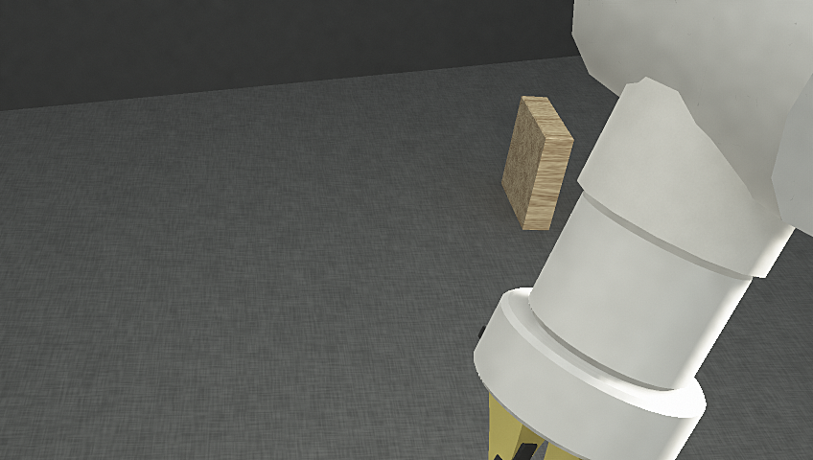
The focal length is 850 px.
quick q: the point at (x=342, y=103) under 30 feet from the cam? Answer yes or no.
Yes.

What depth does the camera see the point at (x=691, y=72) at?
About 0.8 feet.

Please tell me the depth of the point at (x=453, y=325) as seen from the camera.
About 7.8 feet.

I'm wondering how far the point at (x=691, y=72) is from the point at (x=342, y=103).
About 10.5 feet.

